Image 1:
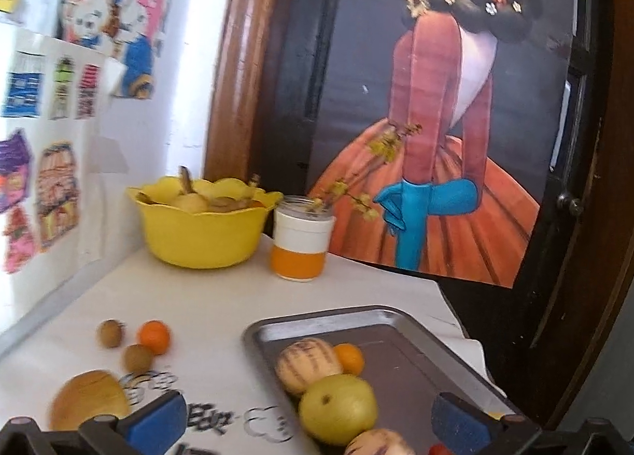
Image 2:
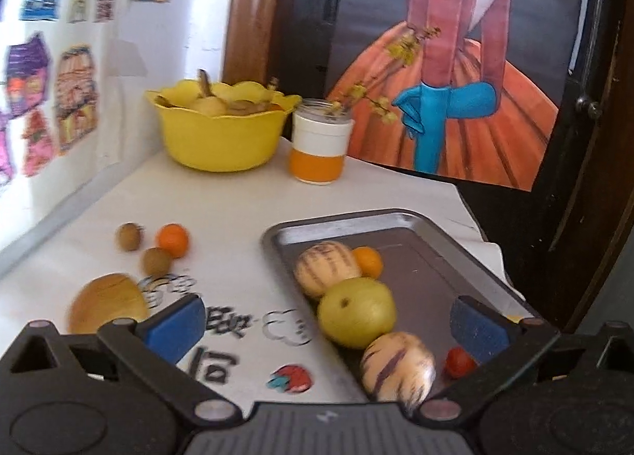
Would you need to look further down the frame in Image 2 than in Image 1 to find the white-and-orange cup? No.
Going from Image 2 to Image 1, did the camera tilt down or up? Up.
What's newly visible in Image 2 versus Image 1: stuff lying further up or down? Down.
